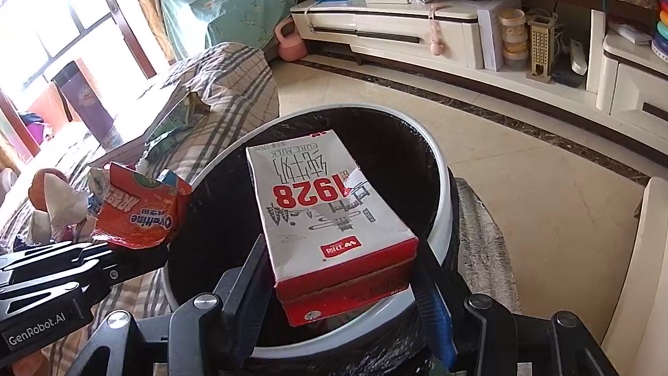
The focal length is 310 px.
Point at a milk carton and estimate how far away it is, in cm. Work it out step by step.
Pixel: (328, 219)
Endpoints: (265, 238), (393, 210)
Size in pixels = sqrt((393 - 265)^2 + (238 - 210)^2) = 131 px
Actual size ≈ 4.6 cm
Depth = focal length * actual size / size in pixels = 310 * 4.6 / 131 = 10.9 cm
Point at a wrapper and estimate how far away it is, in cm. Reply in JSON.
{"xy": [142, 209], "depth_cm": 13.9}
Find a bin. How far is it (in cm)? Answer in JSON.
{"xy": [442, 179], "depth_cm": 16.0}
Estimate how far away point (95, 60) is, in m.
2.770
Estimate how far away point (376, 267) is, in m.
0.095
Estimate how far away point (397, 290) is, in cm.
10.4
